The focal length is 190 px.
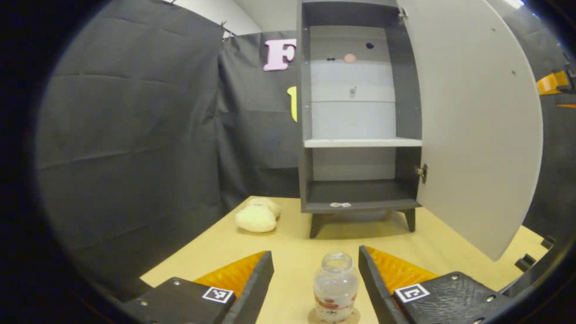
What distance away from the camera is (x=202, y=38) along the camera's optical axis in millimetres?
1018

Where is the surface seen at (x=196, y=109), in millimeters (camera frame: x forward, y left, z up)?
(1095, 607, 376)

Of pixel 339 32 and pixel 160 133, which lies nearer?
pixel 339 32

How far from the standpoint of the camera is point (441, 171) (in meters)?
0.345

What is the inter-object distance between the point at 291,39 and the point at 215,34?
2.125ft

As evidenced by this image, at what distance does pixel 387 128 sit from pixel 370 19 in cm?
58.8

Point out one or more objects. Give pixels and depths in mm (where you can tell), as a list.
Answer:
- coaster (333, 321)
- cabinet (358, 109): 744 mm

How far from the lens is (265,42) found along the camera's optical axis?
49.20 inches

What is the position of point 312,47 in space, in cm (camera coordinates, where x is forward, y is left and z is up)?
(72.8, -9.8, 60.7)

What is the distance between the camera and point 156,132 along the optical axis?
32.31 inches

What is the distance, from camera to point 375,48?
0.672 meters

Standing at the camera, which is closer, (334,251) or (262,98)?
(334,251)

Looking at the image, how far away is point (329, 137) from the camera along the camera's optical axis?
2.574ft

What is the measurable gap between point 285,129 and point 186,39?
1037mm

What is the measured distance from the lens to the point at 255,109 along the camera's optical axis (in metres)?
1.250

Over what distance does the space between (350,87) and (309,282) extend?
0.826m

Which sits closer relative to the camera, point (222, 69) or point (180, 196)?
point (180, 196)

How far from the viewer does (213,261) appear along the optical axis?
0.458 meters
